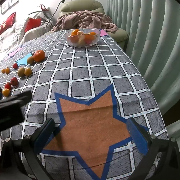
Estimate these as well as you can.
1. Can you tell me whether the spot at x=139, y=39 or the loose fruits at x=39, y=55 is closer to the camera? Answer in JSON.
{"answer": "loose fruits at x=39, y=55"}
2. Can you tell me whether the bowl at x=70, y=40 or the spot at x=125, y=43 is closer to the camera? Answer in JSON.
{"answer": "bowl at x=70, y=40"}
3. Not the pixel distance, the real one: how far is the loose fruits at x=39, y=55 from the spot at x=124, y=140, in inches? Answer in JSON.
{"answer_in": 10.9}
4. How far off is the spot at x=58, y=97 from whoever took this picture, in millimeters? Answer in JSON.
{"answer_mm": 137}
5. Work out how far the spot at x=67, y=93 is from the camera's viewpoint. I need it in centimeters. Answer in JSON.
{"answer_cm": 14.2}
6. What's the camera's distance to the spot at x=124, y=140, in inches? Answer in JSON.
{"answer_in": 3.6}
